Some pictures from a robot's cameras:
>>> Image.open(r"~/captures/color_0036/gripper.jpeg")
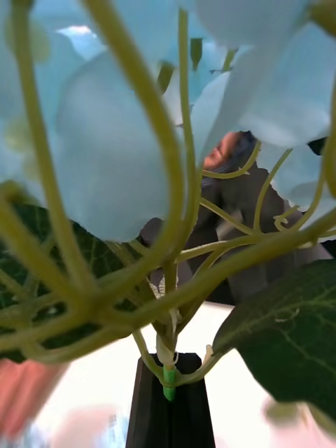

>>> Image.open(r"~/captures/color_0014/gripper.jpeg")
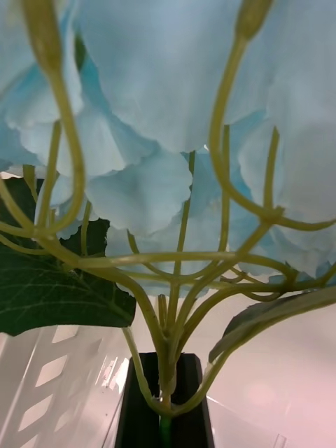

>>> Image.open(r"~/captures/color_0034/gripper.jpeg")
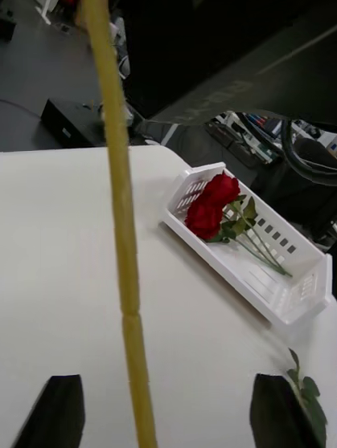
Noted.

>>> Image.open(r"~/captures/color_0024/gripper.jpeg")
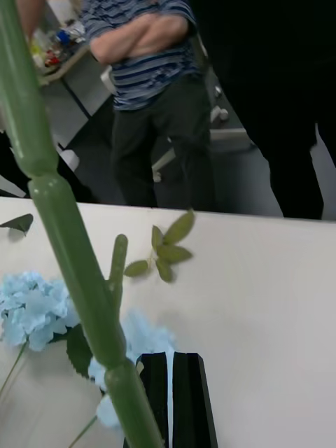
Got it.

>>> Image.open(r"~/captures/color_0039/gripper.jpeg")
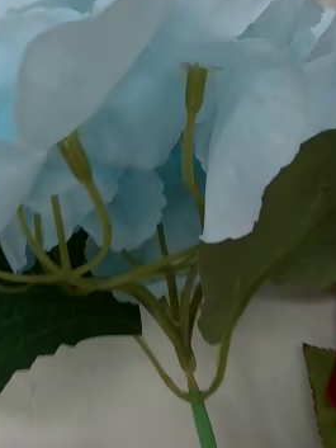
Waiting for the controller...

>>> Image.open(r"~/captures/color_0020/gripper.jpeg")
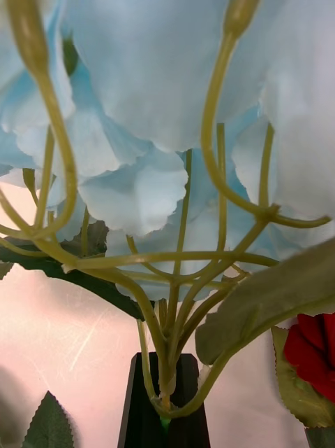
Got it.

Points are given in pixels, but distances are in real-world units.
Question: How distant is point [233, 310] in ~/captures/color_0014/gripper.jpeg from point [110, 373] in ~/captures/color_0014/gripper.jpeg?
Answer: 10.4 cm

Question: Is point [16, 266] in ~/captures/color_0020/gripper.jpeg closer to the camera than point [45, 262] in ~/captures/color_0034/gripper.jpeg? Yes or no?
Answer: Yes

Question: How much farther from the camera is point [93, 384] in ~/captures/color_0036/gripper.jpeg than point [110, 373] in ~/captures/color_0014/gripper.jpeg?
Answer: 37.9 cm

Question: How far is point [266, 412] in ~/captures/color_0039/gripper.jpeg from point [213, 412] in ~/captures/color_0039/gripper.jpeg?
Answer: 1.9 cm

